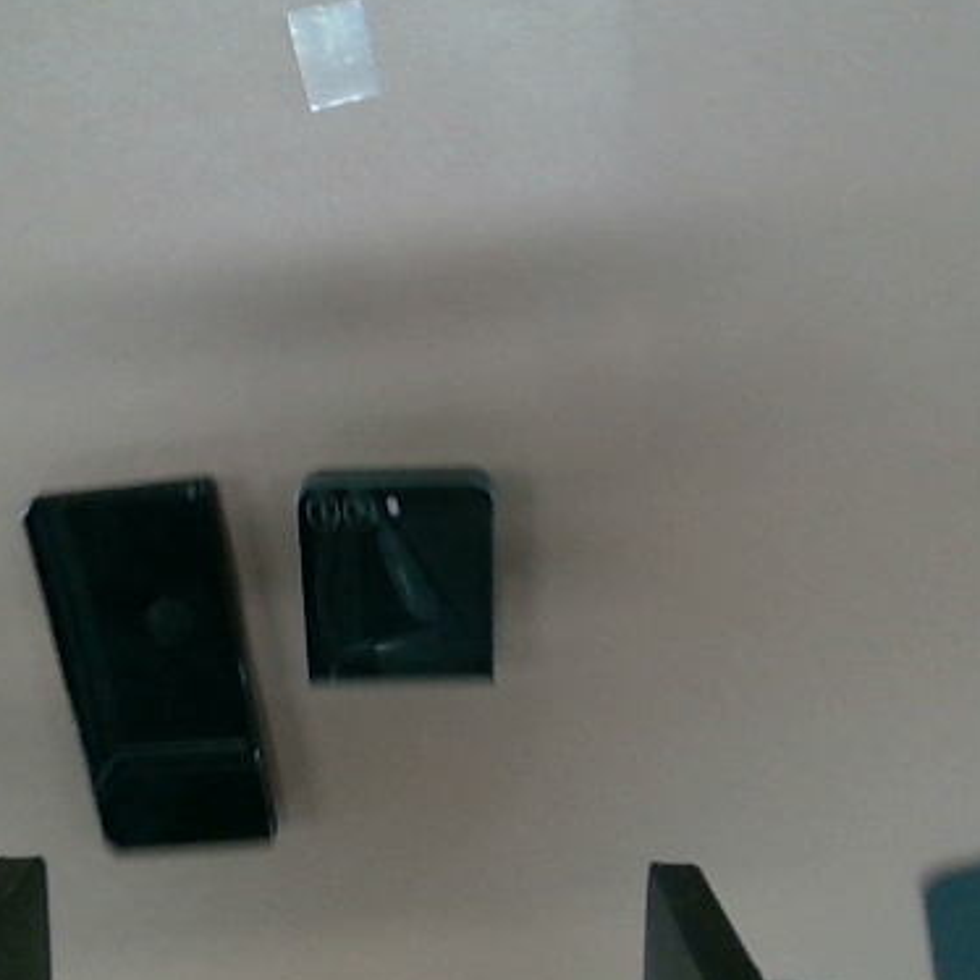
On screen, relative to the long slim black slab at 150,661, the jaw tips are lower.
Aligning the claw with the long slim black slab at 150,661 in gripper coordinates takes 0.094m to the left and 0.021m down.
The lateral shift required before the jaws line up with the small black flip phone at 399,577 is 0.004m to the right.
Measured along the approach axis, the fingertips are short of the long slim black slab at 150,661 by 0.233m.
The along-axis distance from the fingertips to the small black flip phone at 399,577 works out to 0.215m.
